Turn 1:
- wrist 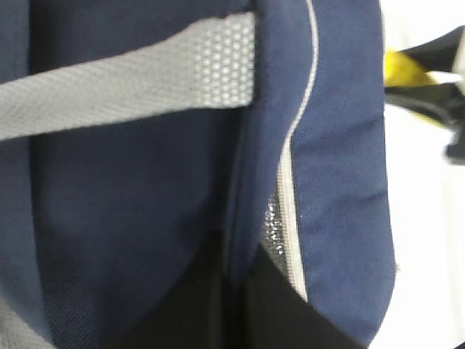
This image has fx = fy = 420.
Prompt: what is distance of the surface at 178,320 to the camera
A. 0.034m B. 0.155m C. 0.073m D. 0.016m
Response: C

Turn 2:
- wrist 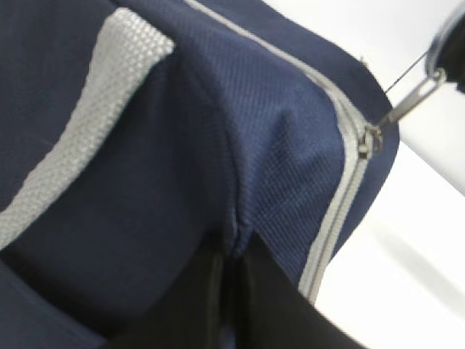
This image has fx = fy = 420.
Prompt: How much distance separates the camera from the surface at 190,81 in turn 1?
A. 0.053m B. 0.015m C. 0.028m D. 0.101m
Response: D

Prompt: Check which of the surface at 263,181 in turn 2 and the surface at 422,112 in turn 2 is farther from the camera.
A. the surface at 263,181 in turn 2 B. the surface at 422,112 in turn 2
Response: B

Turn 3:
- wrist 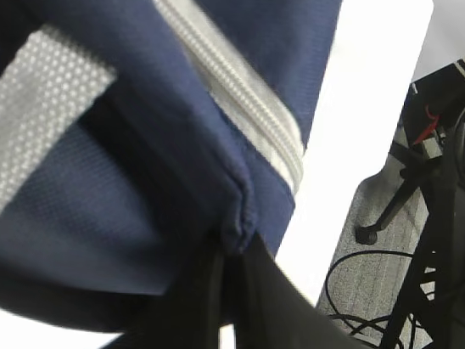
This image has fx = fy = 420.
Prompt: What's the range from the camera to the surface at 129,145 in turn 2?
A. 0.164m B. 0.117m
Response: B

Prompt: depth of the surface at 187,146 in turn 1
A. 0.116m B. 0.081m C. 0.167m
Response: A

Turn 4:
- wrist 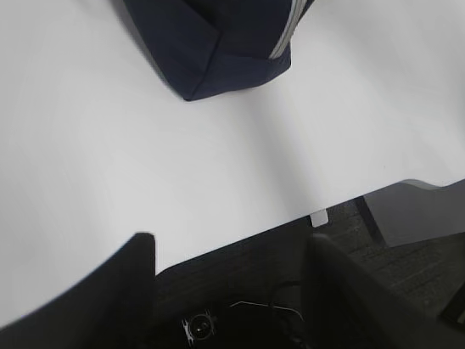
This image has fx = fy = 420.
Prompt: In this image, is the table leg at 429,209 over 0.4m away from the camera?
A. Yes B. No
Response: A

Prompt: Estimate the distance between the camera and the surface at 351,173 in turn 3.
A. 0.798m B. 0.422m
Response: B

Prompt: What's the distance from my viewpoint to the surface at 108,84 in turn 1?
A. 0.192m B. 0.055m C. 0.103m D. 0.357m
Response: C

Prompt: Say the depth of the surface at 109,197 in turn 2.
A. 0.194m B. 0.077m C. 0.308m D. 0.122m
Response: D

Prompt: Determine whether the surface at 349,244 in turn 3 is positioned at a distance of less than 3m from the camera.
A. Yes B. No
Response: A

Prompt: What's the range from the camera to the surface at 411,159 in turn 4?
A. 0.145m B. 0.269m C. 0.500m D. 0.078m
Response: C

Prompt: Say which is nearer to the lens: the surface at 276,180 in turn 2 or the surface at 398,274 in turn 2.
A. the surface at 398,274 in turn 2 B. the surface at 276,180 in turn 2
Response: B

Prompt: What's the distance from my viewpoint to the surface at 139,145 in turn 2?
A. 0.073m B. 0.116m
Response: B

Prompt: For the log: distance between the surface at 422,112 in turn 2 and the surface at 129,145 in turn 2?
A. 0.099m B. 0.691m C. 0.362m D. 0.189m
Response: B

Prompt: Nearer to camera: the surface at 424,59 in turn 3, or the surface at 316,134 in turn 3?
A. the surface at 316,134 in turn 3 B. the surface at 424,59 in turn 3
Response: A

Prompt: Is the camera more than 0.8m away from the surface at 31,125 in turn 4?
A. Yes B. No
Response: B

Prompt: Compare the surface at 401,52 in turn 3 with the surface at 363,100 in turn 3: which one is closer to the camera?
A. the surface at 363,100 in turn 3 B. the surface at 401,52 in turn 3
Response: A

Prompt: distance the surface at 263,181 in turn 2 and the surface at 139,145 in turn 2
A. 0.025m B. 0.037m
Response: B

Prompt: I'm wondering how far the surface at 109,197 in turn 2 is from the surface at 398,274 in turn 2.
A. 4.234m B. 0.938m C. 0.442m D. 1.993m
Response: C

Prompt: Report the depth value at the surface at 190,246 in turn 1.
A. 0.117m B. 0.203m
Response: A

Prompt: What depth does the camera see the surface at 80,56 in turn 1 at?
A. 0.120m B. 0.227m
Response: A

